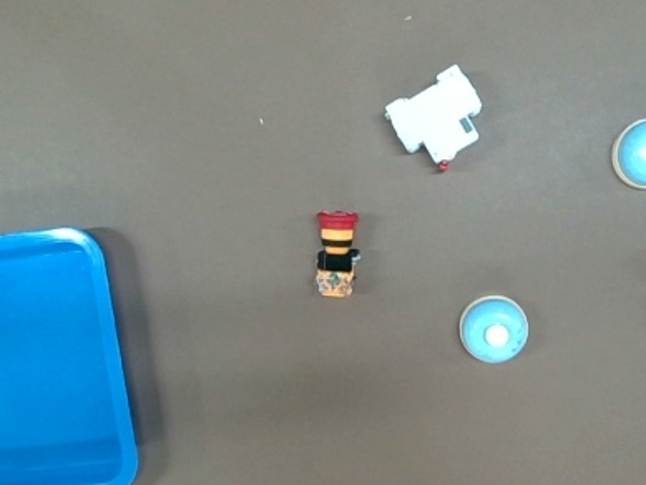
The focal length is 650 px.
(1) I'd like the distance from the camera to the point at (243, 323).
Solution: 637mm
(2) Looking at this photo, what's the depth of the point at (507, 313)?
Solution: 570mm
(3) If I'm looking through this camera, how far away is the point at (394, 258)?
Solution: 608mm
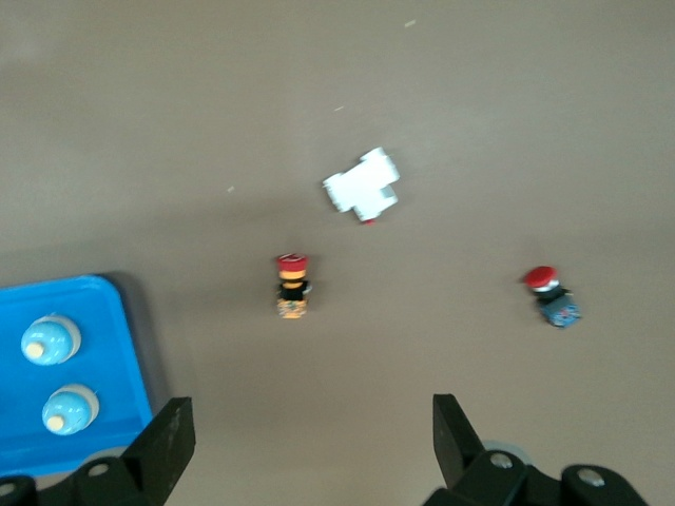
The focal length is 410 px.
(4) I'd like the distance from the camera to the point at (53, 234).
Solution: 521mm
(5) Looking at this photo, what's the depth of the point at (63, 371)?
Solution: 558mm
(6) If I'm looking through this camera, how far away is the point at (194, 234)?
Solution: 523mm
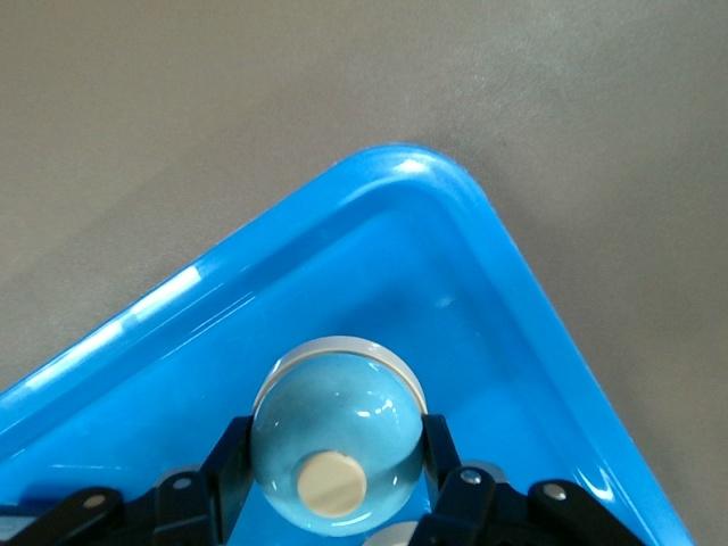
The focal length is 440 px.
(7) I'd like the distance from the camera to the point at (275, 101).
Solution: 182mm
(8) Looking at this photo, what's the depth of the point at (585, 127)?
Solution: 183mm
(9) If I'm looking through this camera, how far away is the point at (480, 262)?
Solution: 161mm
